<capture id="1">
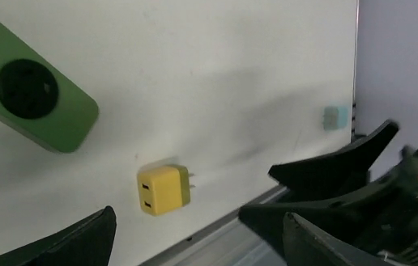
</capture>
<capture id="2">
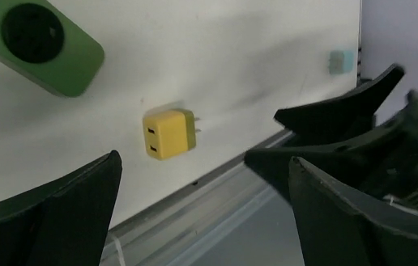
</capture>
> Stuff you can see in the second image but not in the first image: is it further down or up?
down
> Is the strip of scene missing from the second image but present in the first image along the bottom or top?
top
